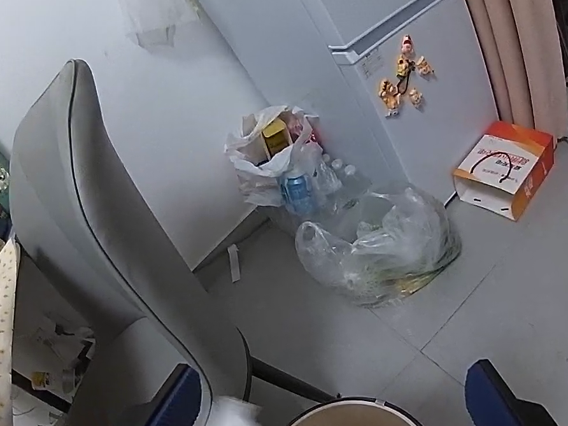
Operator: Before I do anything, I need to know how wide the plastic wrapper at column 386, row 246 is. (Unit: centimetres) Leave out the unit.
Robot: 35.2
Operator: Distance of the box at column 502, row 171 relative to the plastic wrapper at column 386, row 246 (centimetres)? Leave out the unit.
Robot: 39.8
